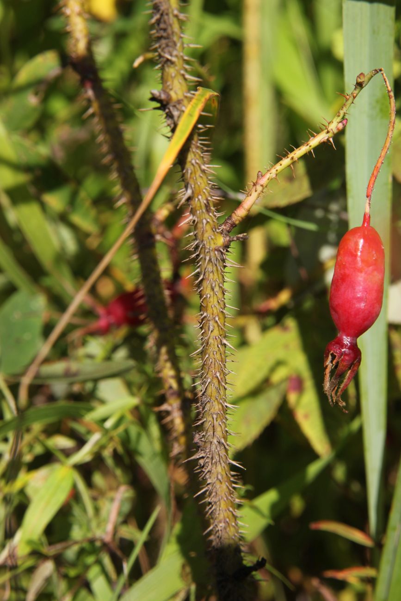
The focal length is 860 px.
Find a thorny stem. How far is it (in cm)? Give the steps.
Pixel: (300, 152)
Endpoints: (221, 228), (383, 74)
Size in pixels = sqrt((383 - 221)^2 + (228 - 74)^2) = 224 px
Real size: about 3.3 cm
Depth = focal length * real size / size in pixels = 860 * 3.3 / 224 = 12.7 cm
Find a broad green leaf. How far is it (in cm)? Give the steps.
Pixel: (285, 366)
Endpoints: (260, 340), (329, 450)
Size in pixels = sqrt((329 - 260)^2 + (450 - 340)^2) = 130 px
Real size: about 3.1 cm
Depth = focal length * real size / size in pixels = 860 * 3.1 / 130 = 20.5 cm
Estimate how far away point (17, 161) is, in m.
0.23
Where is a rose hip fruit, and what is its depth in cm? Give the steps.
Pixel: (357, 285)
Endpoints: (335, 403), (381, 69)
Size in pixels = sqrt((381 - 335)^2 + (403 - 69)^2) = 337 px
Real size: about 5.2 cm
Depth = focal length * real size / size in pixels = 860 * 5.2 / 337 = 13.3 cm
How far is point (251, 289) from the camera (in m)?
0.27
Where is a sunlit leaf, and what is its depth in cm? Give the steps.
Pixel: (286, 491)
Endpoints: (246, 529), (360, 425)
Size in pixels = sqrt((360 - 246)^2 + (529 - 425)^2) = 154 px
Real size: about 3.4 cm
Depth = focal length * real size / size in pixels = 860 * 3.4 / 154 = 19.0 cm
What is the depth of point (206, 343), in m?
0.14
